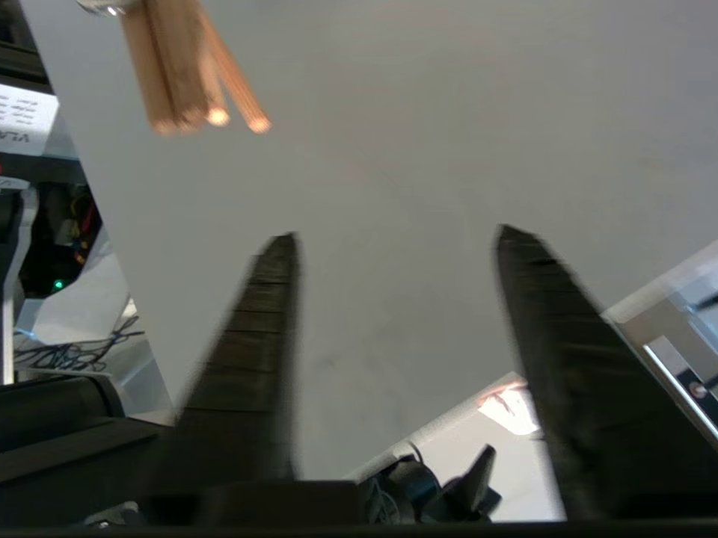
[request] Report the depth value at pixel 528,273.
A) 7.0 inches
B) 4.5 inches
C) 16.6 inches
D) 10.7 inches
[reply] B) 4.5 inches
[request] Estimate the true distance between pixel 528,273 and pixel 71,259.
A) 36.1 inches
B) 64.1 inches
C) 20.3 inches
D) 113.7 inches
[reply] A) 36.1 inches
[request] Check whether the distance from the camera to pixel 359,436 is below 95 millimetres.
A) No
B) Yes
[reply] A) No
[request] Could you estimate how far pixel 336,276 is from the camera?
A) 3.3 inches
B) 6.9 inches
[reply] B) 6.9 inches
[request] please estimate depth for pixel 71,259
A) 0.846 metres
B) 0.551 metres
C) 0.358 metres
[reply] A) 0.846 metres
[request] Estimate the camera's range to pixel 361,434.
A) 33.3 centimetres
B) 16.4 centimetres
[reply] B) 16.4 centimetres
